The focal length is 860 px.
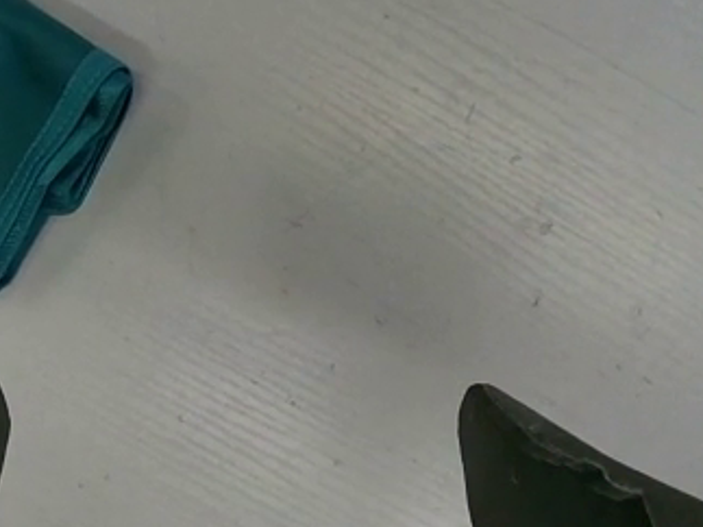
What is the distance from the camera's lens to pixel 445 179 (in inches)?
10.48

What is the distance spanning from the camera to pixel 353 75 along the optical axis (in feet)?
0.87

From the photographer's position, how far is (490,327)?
26.9 cm

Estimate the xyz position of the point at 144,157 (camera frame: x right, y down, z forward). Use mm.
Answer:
(-66, -34, 270)

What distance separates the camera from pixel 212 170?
27.0cm

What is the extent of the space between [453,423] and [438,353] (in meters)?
0.02

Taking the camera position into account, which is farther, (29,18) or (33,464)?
(33,464)

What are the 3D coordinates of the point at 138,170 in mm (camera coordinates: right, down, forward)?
(-69, -30, 271)

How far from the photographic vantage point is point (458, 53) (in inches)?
10.34

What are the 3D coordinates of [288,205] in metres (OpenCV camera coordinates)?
(-0.020, -0.018, 0.270)

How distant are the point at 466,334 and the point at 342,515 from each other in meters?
0.07

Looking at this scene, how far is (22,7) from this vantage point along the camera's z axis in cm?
25.0

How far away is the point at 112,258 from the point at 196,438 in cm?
6.6

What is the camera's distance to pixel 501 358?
0.27 metres

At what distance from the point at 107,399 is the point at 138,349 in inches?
0.81

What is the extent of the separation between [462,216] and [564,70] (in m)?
0.05

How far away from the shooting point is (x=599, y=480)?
100 millimetres

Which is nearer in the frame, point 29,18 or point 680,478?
point 29,18

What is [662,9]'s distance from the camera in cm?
25.9

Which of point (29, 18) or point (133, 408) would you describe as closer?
point (29, 18)

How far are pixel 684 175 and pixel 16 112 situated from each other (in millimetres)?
200
